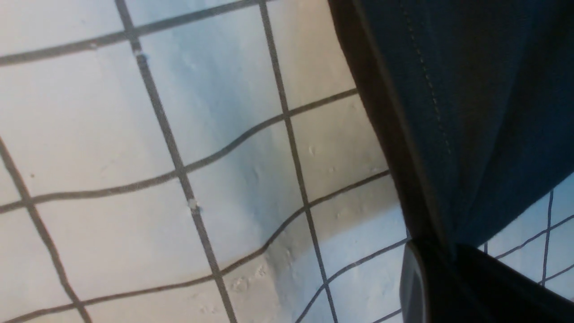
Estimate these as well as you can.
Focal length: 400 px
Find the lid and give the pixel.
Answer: I don't see the lid anywhere in the frame.
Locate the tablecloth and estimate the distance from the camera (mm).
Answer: (134, 179), 136 millimetres
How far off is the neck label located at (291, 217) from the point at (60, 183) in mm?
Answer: No neck label in view, so I can't say.
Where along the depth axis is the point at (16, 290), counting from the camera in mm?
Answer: 133 millimetres.
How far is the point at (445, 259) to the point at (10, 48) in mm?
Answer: 128 millimetres.
